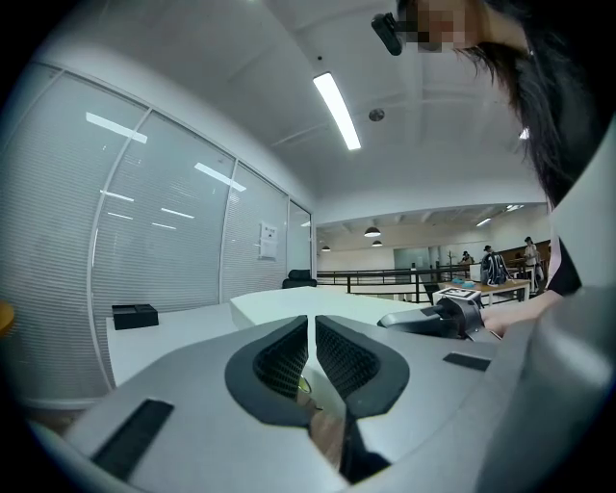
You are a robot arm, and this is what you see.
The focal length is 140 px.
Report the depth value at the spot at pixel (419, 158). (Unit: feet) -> approximately 7.4 feet
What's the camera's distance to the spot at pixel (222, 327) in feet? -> approximately 1.9 feet
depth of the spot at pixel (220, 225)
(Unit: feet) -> approximately 4.2 feet
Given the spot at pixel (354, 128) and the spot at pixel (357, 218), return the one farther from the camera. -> the spot at pixel (357, 218)
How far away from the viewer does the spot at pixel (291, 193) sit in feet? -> approximately 7.9 feet
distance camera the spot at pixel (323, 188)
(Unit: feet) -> approximately 10.5 feet
